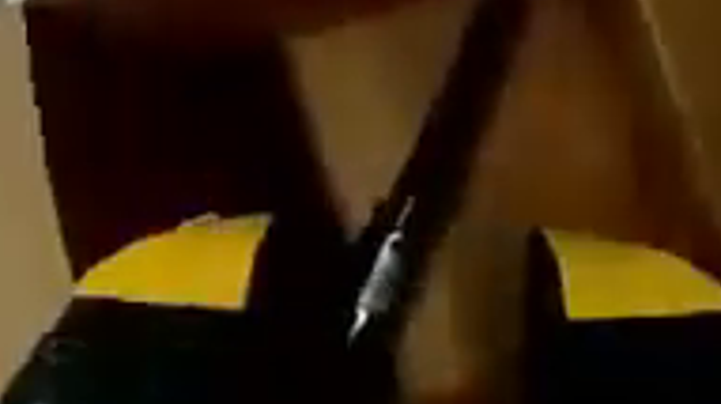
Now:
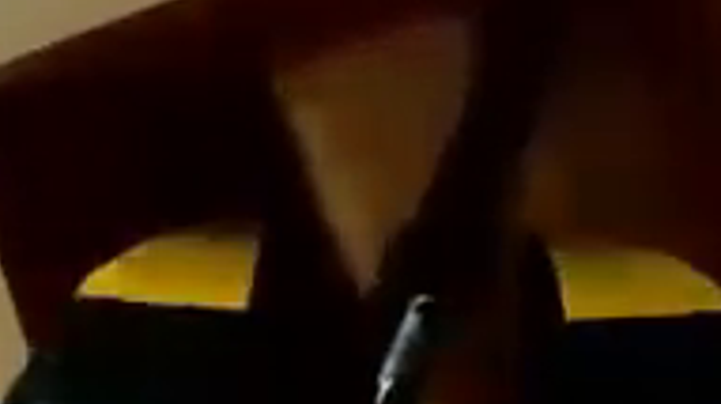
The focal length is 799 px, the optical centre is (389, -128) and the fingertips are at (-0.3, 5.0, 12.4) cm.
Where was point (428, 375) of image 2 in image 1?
[398, 313]
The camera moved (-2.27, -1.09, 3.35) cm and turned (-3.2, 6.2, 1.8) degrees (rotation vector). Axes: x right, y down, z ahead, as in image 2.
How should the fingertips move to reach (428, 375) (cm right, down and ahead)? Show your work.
In image 1: (398, 313)
Lens distortion: too large to triangulate
Depth by eye ≈ 14.1 cm
Right of the camera ≈ 0.8 cm
Down from the camera ≈ 10.4 cm
Offset = (right, down, depth) - fingertips = (0.8, 10.4, 14.1) - (-0.3, 5.0, 12.4) = (1.1, 5.4, 1.7) cm
Between the fingers? no
